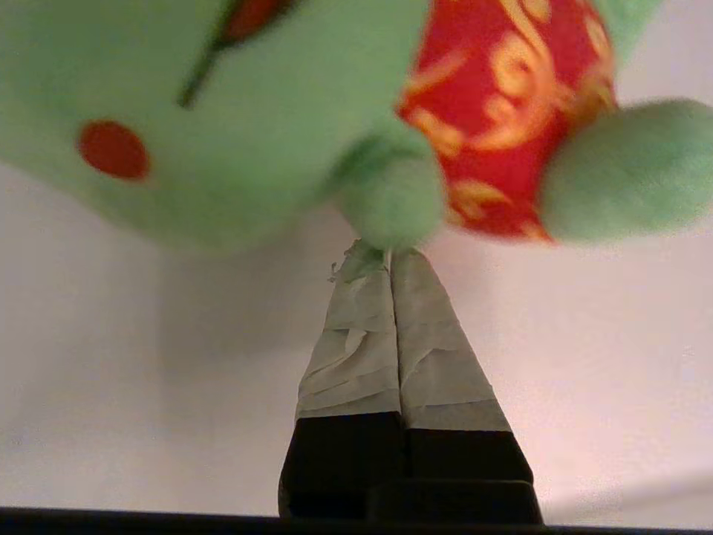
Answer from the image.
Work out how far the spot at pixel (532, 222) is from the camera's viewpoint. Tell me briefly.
Depth: 4.9 in.

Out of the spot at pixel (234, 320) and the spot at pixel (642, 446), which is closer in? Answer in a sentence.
That's the spot at pixel (234, 320).

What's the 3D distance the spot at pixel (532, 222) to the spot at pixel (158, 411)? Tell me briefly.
Roughly 4.4 in.

